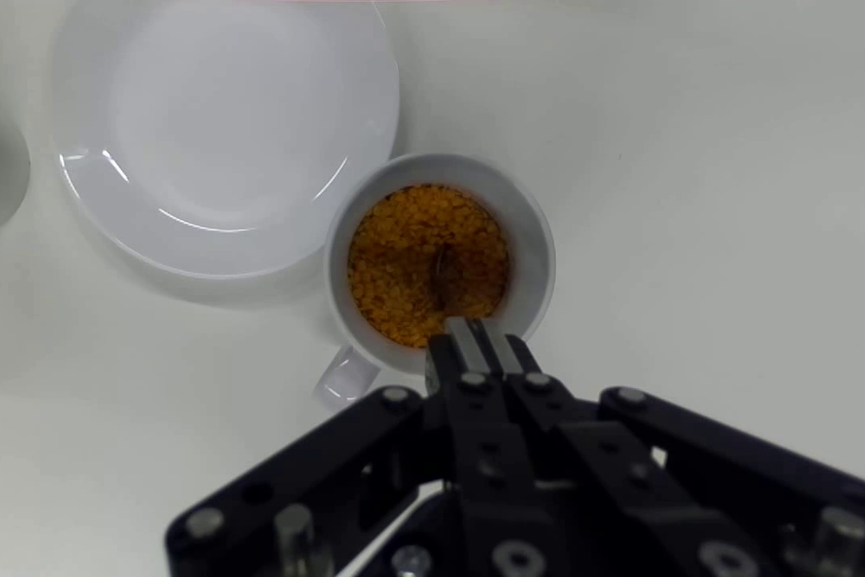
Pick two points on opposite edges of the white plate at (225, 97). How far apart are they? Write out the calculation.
Physical span ≈ 18.5 cm
Edges: (54, 139), (393, 139)
Span in pixels = 393 - 54 = 339 px
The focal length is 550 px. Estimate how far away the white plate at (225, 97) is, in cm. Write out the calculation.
Distance = focal length * physical span / span in pixels = 550 * 18.5 / 339 = 30.0 cm
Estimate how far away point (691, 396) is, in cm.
30.2
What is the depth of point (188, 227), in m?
0.306
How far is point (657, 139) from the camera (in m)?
0.298
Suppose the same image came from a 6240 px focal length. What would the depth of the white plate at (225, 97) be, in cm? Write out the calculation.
Distance = focal length * physical span / span in pixels = 6240 * 18.5 / 339 = 340.5 cm
